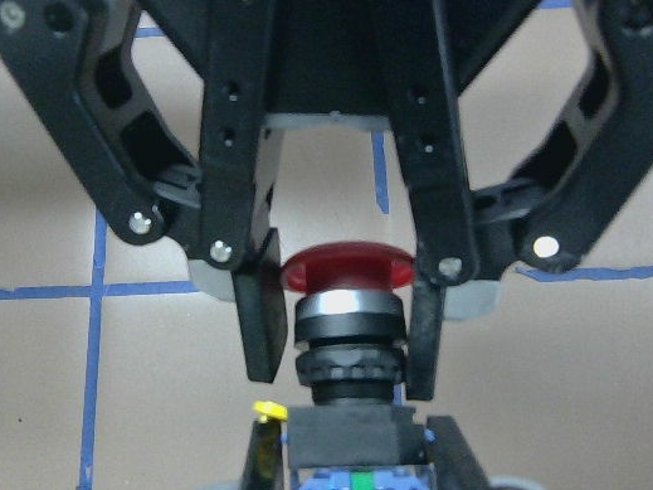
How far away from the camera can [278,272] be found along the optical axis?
165 millimetres

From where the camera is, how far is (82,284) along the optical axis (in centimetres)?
48.6

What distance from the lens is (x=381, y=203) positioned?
1.603 ft

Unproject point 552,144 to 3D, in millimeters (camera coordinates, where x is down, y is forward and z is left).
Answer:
(-22, 129, -49)

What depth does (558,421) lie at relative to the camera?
440 millimetres

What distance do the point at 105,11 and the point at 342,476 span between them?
0.359 feet

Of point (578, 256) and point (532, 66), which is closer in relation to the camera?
point (578, 256)

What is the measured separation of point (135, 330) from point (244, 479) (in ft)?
1.240

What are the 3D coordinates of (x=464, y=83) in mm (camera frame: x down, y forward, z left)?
(-31, 114, -27)

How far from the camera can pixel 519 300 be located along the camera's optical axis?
0.463m

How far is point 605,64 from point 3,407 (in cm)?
50.1

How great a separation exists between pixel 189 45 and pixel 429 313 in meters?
0.079

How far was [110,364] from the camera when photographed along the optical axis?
0.468 meters

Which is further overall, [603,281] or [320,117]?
[603,281]

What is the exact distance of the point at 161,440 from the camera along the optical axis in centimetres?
45.2

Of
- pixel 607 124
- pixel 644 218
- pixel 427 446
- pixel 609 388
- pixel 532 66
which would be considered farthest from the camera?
pixel 532 66

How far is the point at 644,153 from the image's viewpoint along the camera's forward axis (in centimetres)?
11.1

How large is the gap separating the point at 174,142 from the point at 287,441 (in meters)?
0.080

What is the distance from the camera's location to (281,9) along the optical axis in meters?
0.107

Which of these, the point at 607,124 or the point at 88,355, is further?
the point at 88,355

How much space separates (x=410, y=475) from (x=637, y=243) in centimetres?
41.4

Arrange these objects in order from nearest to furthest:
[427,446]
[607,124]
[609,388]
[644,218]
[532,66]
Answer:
[607,124] < [427,446] < [609,388] < [644,218] < [532,66]

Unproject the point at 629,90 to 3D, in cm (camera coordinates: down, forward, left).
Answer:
(-2.8, 10.5, -5.4)
